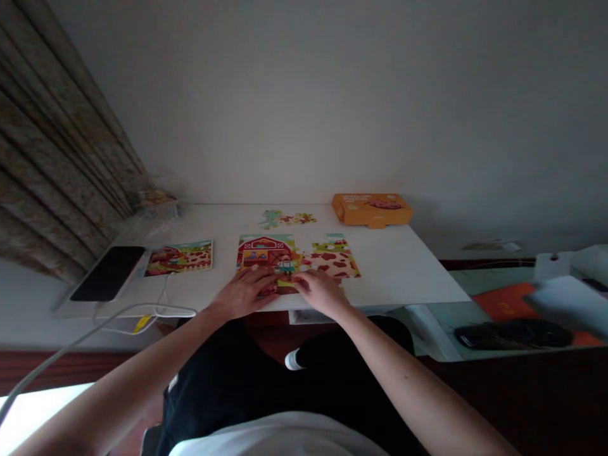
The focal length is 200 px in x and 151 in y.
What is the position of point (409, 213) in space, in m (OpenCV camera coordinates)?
(0.343, -0.063, 0.698)

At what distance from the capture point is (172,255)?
0.483 meters

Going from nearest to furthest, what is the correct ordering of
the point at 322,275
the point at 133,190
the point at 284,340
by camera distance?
the point at 322,275 → the point at 133,190 → the point at 284,340

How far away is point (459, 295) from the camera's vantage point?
0.518 meters

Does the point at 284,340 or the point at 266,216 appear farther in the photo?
the point at 284,340

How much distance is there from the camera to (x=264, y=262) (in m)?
0.504

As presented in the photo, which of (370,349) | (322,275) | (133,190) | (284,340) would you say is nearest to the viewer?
(370,349)

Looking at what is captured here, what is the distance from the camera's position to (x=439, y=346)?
0.686 metres

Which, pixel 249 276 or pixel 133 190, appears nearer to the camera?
pixel 249 276

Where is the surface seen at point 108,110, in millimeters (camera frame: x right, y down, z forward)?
(-417, -332, 374)

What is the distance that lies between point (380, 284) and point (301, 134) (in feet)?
2.170

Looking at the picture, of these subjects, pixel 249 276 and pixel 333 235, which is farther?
pixel 333 235

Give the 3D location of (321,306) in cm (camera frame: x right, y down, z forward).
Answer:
(3.2, 19.9, 38.1)

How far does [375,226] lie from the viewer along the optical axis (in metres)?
0.662

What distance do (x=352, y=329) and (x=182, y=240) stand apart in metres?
0.496

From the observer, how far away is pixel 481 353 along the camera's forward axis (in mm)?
624

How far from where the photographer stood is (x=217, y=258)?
0.496 metres

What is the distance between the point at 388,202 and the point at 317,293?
0.484m

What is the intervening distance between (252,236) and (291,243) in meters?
0.119

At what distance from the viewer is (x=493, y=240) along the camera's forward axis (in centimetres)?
121.0

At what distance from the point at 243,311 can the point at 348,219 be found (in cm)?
44.5

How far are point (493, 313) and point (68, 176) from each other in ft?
4.249

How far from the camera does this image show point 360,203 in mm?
673
